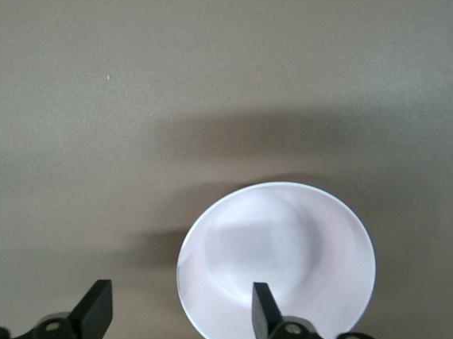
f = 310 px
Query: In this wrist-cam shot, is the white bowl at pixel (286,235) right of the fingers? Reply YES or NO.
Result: YES
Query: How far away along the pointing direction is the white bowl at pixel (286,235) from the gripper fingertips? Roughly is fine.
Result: Looks like 6 cm.
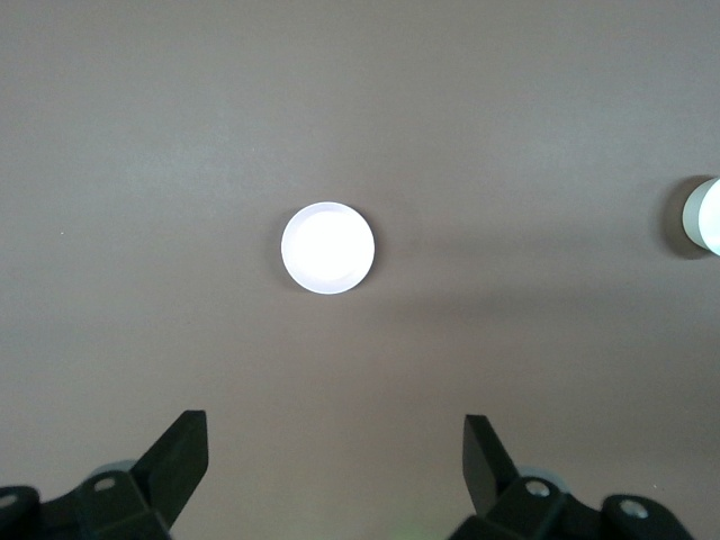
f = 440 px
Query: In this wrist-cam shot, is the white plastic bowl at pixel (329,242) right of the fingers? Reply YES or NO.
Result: NO
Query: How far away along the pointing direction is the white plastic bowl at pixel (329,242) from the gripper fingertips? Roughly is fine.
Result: Looks like 44 cm.
